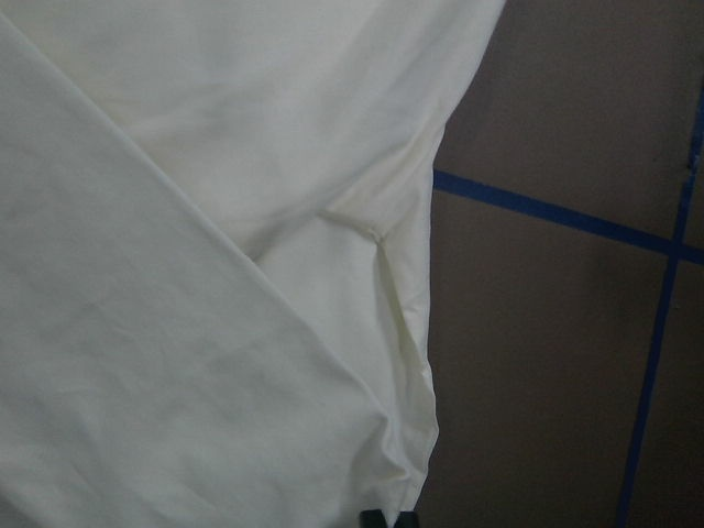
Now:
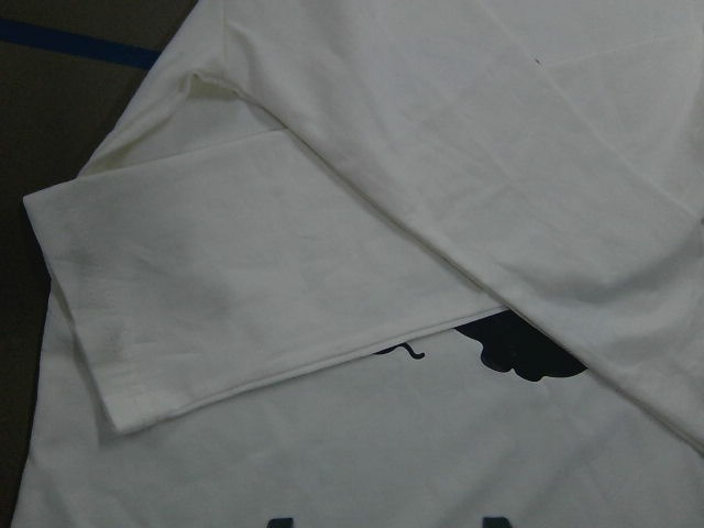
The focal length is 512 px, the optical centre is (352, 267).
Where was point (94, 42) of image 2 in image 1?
out of view
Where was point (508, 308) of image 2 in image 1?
out of view
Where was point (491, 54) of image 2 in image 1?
out of view
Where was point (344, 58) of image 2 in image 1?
out of view
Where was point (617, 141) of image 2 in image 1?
[180, 75]
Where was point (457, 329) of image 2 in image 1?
out of view
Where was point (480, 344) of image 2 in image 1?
out of view
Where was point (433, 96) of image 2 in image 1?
out of view
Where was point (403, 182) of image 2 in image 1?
out of view
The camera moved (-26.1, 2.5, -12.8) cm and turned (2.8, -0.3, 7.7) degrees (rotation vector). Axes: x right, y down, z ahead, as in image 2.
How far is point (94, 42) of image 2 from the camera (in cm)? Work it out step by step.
In image 1: out of view, so can't triangulate
Depth by eye ≈ 23.6 cm
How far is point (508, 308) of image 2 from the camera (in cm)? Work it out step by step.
In image 1: out of view, so can't triangulate
Depth by eye ≈ 31.2 cm
